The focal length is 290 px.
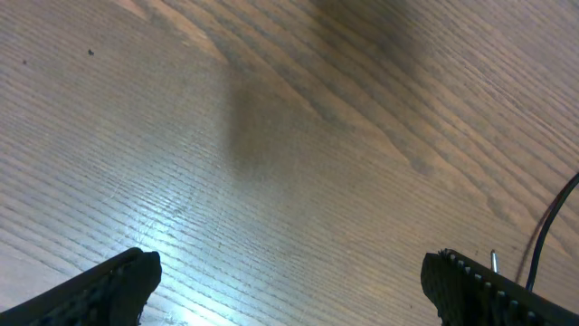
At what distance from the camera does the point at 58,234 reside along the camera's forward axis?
197 mm

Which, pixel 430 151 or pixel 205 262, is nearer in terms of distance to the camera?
pixel 205 262

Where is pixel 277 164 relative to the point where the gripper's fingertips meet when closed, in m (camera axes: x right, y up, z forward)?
(-0.010, 0.033, 0.123)

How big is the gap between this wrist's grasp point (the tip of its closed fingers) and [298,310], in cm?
15.7

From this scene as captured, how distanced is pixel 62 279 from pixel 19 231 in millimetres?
42

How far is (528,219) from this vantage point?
259mm

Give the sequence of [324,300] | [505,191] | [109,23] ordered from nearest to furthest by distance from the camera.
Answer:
1. [109,23]
2. [324,300]
3. [505,191]

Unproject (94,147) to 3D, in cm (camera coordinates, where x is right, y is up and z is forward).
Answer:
(-13.3, 1.1, 19.6)

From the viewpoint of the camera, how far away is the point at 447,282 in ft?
0.29

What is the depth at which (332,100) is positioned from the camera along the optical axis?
0.22 m

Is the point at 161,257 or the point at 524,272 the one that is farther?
the point at 524,272

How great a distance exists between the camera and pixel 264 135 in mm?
215

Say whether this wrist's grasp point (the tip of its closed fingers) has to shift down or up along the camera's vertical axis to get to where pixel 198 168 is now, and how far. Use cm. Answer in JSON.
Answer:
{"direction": "up", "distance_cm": 3.0}

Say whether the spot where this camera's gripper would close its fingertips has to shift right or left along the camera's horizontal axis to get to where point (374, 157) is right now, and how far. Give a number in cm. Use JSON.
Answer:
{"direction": "right", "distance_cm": 6.5}

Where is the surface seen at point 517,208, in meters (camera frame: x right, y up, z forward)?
(0.199, -0.040, 0.256)

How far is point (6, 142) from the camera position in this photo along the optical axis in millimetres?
188

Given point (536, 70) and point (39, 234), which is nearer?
point (39, 234)

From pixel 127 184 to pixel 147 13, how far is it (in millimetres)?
117

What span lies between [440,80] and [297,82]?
11.7 cm

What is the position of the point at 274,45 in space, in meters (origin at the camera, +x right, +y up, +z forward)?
(-0.013, 0.085, 0.212)

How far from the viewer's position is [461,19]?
0.23 meters

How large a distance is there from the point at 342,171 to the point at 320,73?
0.07 meters

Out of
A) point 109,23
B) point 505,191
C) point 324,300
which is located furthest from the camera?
point 505,191

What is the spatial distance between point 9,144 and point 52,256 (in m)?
0.08

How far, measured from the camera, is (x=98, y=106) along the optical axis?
0.640 ft

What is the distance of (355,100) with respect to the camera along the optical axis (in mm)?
225

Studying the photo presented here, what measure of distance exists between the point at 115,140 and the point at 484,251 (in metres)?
0.31
